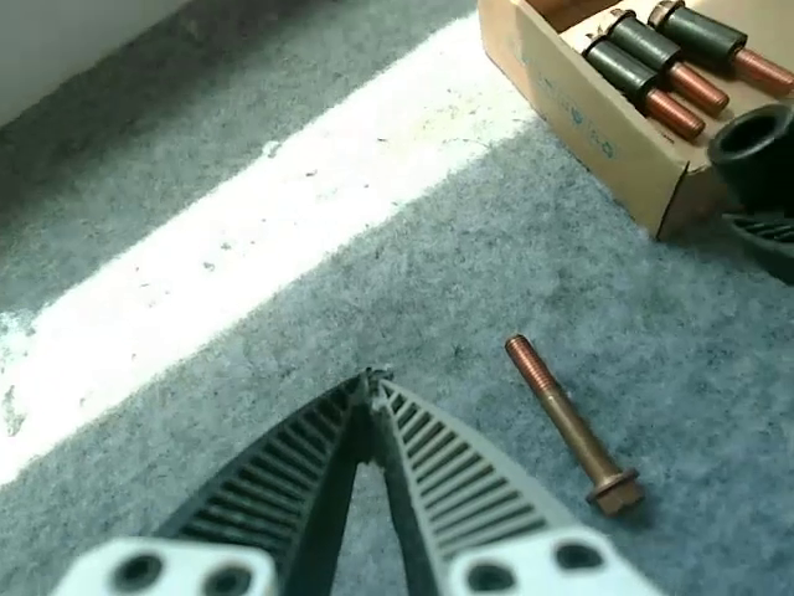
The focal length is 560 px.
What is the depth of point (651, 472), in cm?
20.2
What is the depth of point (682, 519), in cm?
19.4
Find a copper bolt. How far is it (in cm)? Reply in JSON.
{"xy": [663, 108], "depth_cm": 25.8}
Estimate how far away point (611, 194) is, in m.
0.25
